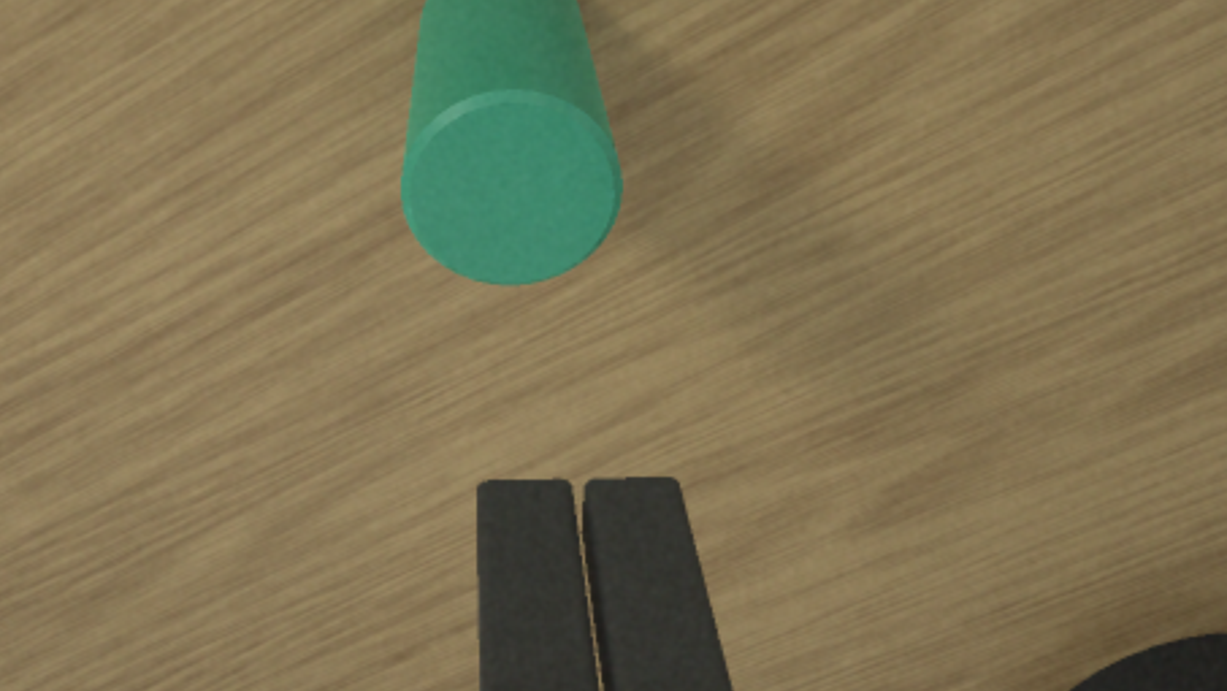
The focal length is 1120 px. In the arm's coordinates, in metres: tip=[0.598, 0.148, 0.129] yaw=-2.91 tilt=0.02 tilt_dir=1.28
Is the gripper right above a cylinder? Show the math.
Cylinder: at (507, 128)
Going straight down, the gripper lands at: (543, 214)
Gap right in the image: about -0.005 m
Gap up in the image: about 0.013 m
Image right, in the arm's axes = (cos(yaw), sin(yaw)) = (cos(-2.91), sin(-2.91)) = (-0.973, -0.230)
Image up, in the arm's axes = (-sin(yaw), cos(yaw)) = (0.230, -0.973)
Move = gap right * image right + gap up * image up = -0.005 * (-0.973, -0.230) + 0.013 * (0.230, -0.973) = (0.008, -0.011) m
Goal = tip + move = (0.598, 0.148) + (0.008, -0.011) = (0.606, 0.137) m
Length of the move = sqrt(0.008^2 + (-0.011)^2) = 0.014 m
Lined up (within 0.02 m)? 0.014 < 0.02, so yes
